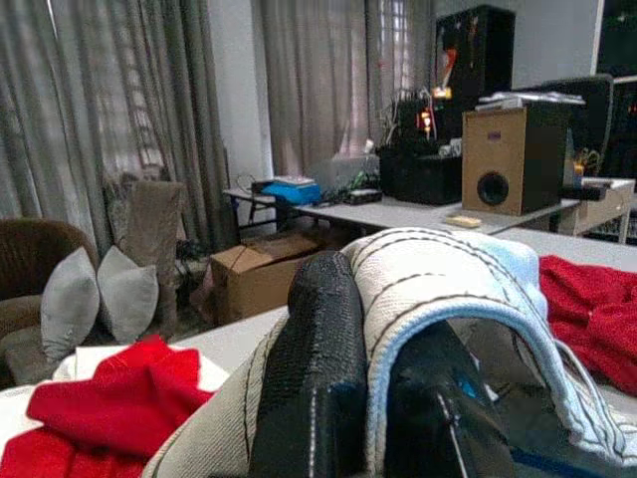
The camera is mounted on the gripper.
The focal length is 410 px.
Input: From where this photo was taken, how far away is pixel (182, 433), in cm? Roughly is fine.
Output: About 11 cm.
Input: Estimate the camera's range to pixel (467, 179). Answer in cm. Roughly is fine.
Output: About 131 cm.
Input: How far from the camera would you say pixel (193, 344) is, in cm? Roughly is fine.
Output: About 59 cm.
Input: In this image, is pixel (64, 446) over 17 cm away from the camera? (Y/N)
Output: Y.
